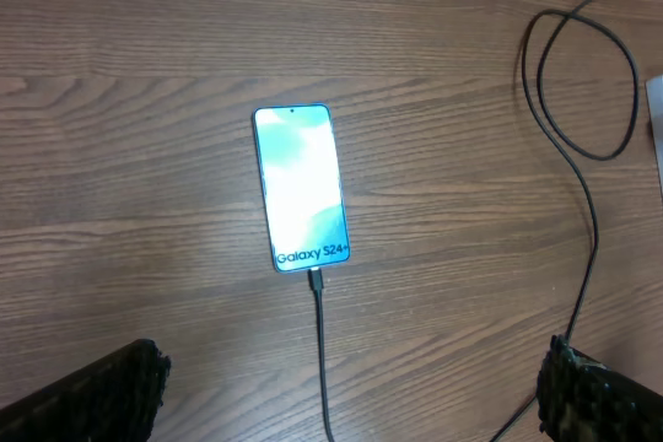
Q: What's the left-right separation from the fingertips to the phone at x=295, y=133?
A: The left/right displacement of the phone at x=295, y=133 relative to the tool tip is 5.9 centimetres left.
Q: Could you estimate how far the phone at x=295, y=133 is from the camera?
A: From the lens, the phone at x=295, y=133 is about 38.5 centimetres away.
